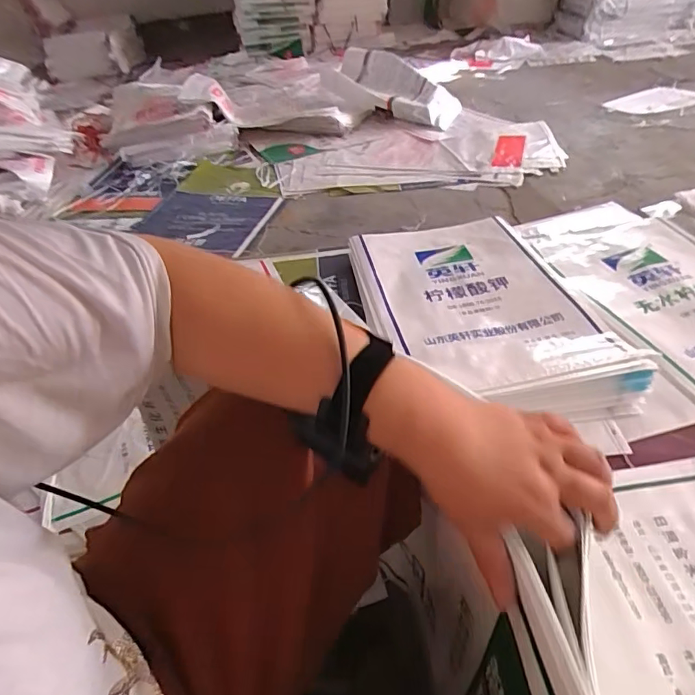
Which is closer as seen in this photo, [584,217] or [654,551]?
[654,551]

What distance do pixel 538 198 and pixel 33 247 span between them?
1.992m

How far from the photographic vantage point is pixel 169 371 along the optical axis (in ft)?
2.153

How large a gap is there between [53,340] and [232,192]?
7.025 ft

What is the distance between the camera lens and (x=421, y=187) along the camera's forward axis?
83.29 inches

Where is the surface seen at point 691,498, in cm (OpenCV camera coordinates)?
(60.8, 26.7, 87.3)

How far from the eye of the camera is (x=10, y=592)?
24.0 cm

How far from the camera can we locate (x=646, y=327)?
1.234 meters

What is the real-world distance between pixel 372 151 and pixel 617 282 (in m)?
1.471

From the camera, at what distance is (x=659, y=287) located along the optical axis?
1.349m

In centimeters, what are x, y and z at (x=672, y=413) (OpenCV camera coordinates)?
(66.8, 13.6, 101.8)

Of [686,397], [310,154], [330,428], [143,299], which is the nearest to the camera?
[143,299]

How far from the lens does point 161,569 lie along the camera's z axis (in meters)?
0.381

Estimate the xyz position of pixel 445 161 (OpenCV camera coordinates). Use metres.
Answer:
(0.450, -0.851, 2.260)

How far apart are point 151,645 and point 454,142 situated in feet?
8.010

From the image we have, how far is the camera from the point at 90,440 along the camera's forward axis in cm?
34.0

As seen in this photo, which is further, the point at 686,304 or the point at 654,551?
the point at 686,304

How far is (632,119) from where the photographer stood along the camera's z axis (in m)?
2.402

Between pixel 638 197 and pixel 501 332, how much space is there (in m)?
1.026

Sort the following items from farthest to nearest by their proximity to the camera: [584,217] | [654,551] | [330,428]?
1. [584,217]
2. [654,551]
3. [330,428]

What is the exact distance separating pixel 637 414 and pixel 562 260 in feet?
2.049

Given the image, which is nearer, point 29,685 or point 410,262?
point 29,685

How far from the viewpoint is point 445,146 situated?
2.383m
